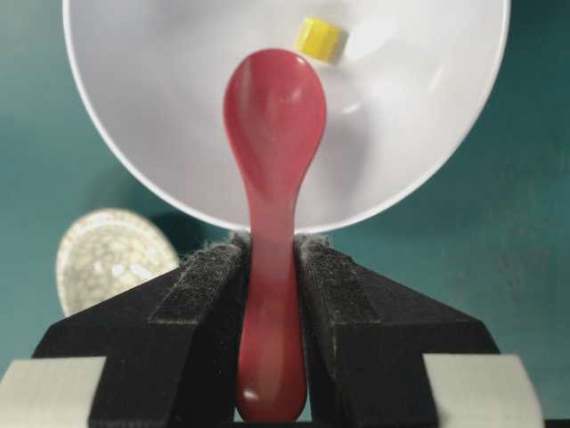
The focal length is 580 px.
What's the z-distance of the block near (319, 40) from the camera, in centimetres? about 24.2 centimetres
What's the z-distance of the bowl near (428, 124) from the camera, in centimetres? about 22.0 centimetres
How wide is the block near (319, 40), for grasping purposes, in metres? about 0.021 metres
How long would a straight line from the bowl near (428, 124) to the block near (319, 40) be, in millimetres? about 60 millimetres
